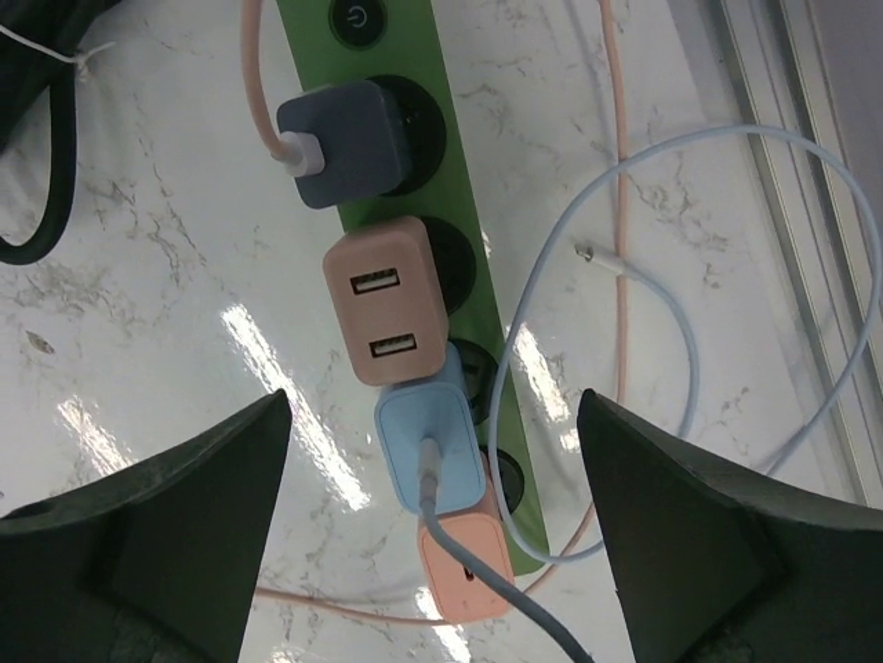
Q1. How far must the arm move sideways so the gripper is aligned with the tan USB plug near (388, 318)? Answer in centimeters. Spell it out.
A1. Left: one centimetre

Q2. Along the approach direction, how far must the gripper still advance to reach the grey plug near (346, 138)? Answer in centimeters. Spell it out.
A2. Five centimetres

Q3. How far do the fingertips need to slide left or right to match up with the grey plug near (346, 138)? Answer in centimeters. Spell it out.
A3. Left: two centimetres

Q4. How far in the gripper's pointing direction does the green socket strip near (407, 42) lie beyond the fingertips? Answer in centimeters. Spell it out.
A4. Ten centimetres

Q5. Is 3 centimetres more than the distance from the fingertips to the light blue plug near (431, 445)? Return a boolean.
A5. True

